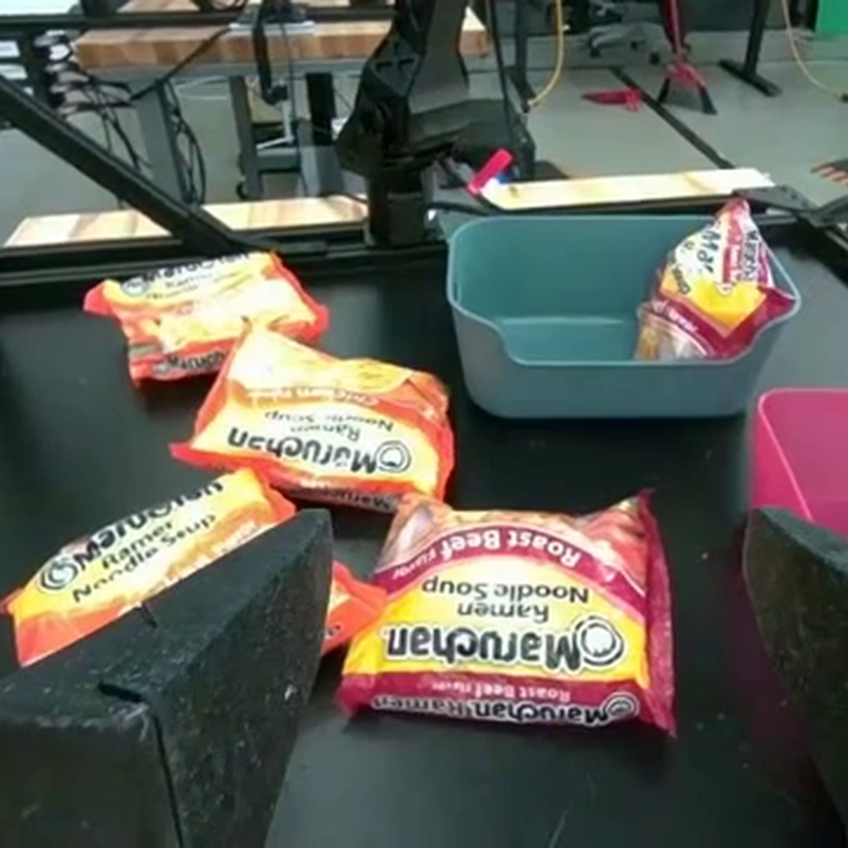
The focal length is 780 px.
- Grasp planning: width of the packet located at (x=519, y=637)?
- Looks like 119 millimetres.
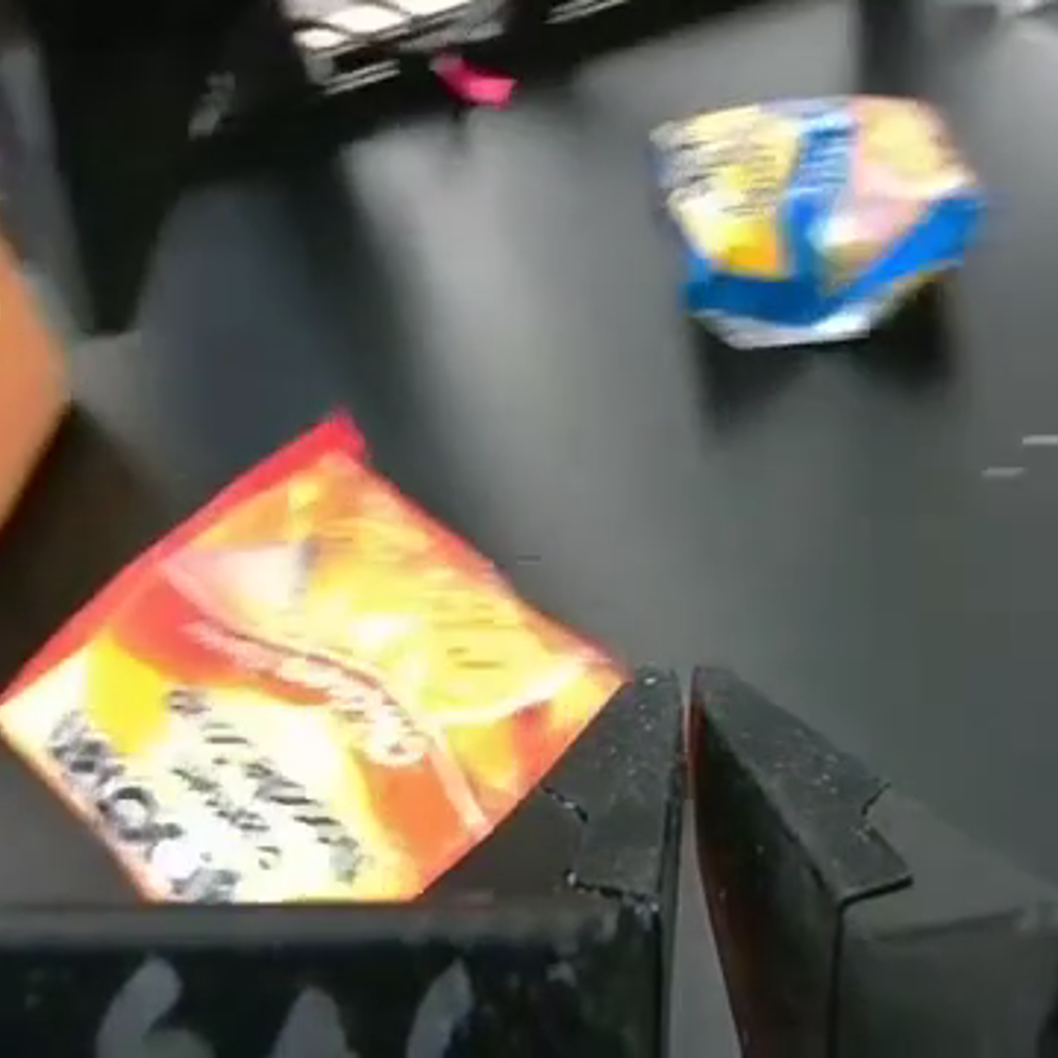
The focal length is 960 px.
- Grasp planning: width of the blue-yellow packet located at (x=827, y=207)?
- Looks like 93 millimetres.
